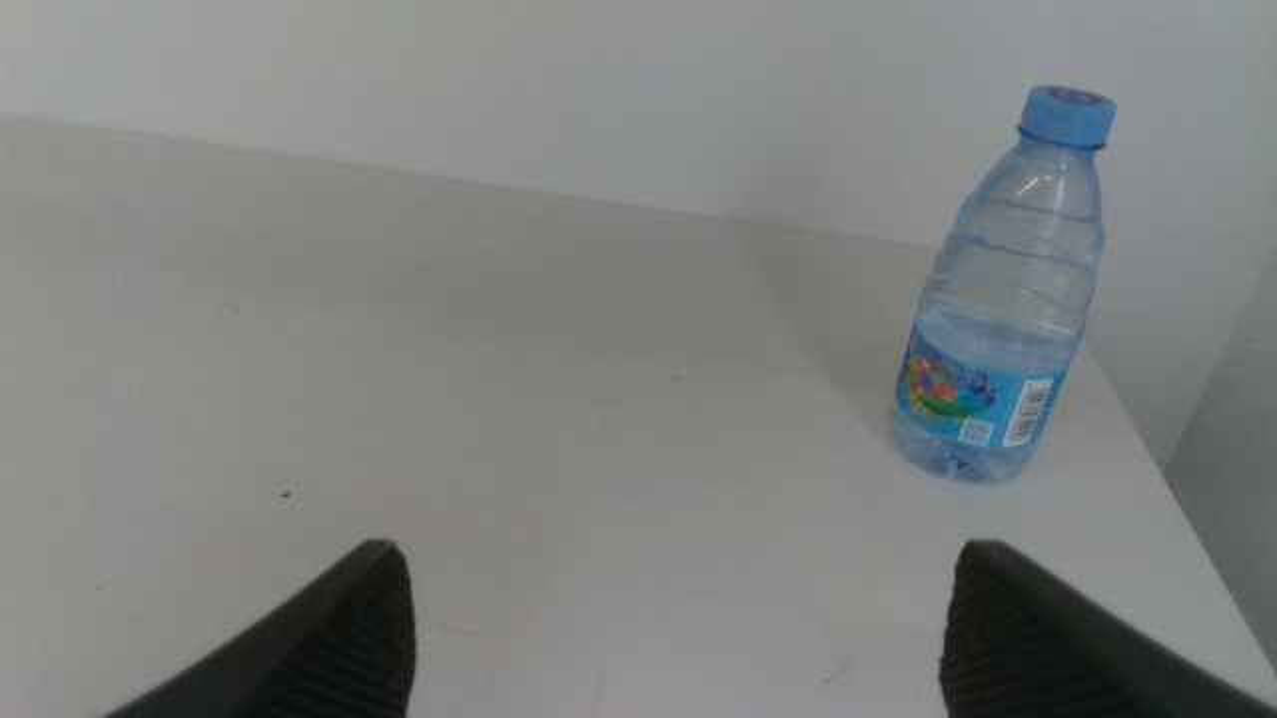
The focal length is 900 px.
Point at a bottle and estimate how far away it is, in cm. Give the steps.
Pixel: (1008, 290)
Endpoints: (948, 475), (1076, 89)
Span in the image = √((1076 − 948)² + (475 − 89)²) = 407 px
Actual span ≈ 16.6 cm
Distance from the camera = focal length × actual span ÷ span in the image = 900 × 16.6 ÷ 407 = 36.7 cm
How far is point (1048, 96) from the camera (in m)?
0.33
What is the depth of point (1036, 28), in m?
0.55
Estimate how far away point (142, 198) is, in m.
0.57
